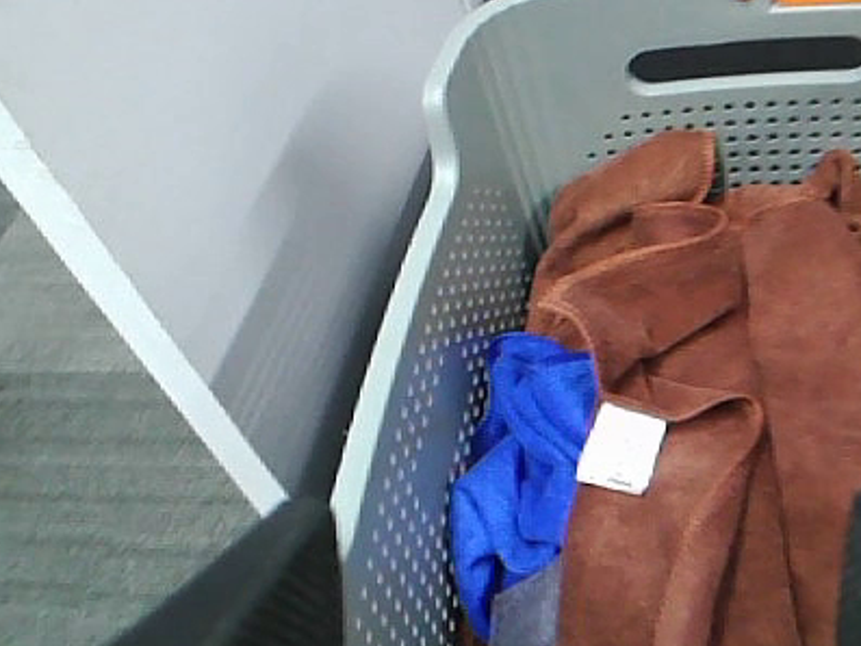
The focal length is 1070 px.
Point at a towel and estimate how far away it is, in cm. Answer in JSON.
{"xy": [755, 473], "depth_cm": 39.9}
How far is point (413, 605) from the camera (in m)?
0.397
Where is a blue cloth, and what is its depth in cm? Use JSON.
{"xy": [512, 473], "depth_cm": 45.0}
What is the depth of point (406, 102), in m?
0.733
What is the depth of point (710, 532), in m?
0.357
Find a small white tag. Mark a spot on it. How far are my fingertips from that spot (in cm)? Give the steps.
Where the fingertips would meet: pixel (585, 574), depth ≈ 12.1 cm
Small white tag: pixel (619, 451), depth ≈ 40.5 cm
Ahead = object depth - fingertip depth = 40.5 - 12.1 = 28.4 cm
Right of the fingertips ≈ 1.3 cm
Down from the fingertips ≈ 2.9 cm
Distance = √(ahead² + right² + down²) = √(28.4² + 1.3² + 2.9²) = 28.6 cm
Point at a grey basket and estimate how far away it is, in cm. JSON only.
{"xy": [547, 83], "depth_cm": 52.1}
